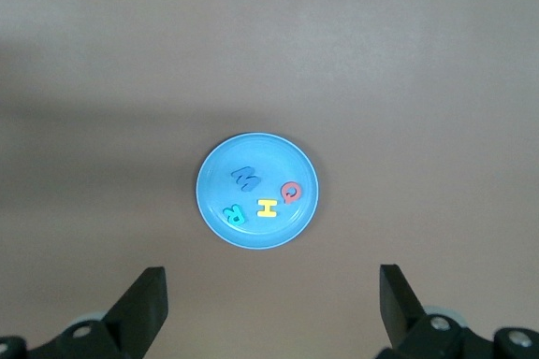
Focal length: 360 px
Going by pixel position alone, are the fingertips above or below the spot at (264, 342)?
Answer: above
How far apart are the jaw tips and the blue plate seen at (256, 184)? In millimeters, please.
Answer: 444 millimeters
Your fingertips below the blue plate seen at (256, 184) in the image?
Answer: yes
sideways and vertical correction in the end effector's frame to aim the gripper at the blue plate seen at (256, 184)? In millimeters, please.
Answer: 53 millimeters to the left; 67 millimeters down
